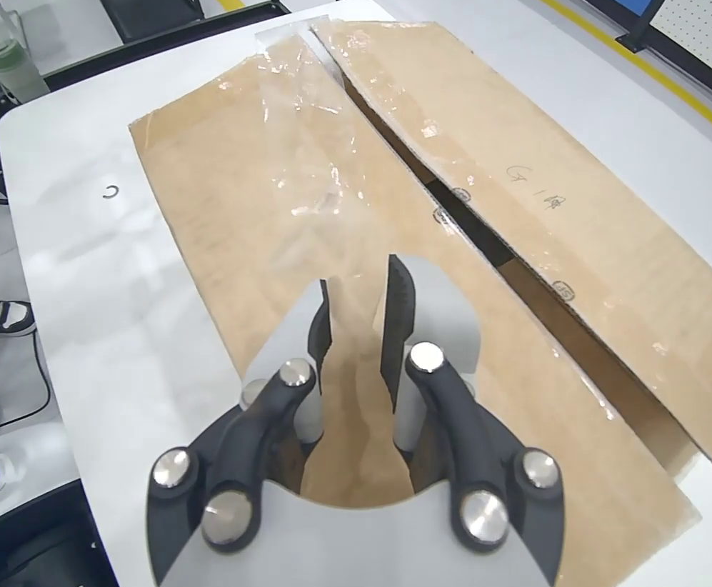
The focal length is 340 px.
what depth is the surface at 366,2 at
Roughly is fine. Depth: 21 in.
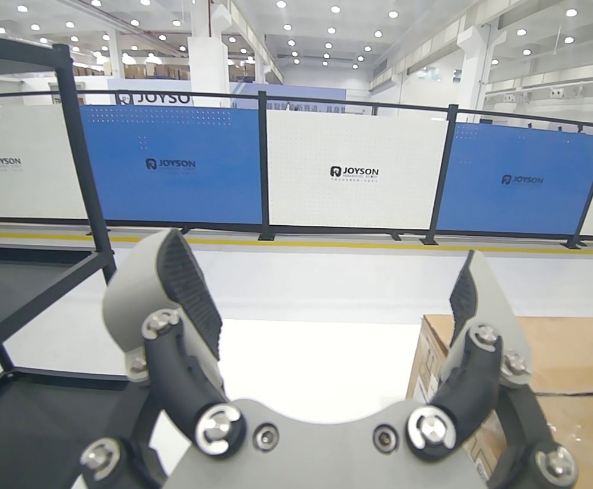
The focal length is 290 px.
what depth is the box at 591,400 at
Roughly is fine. Depth: 7 in.
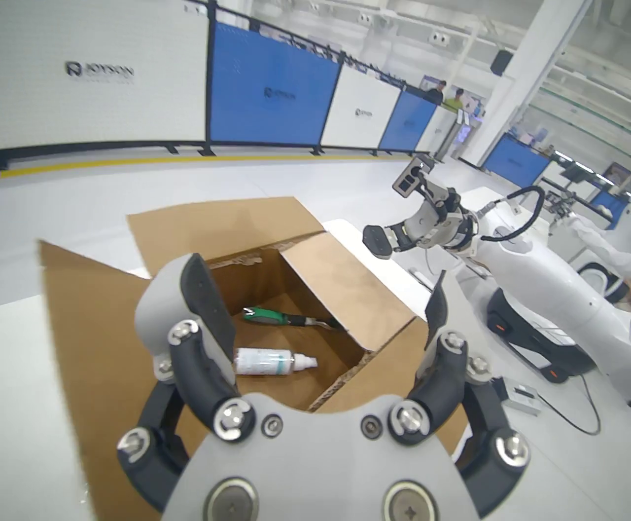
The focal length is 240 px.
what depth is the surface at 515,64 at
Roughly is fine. Depth: 144 in.
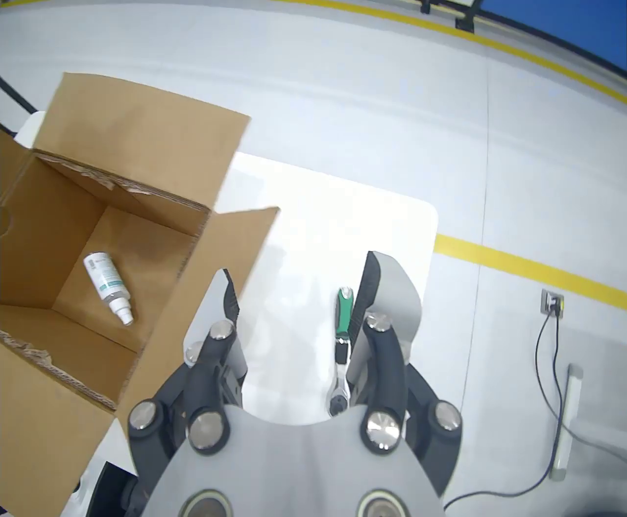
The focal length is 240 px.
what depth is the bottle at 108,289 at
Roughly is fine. Depth: 14 in.
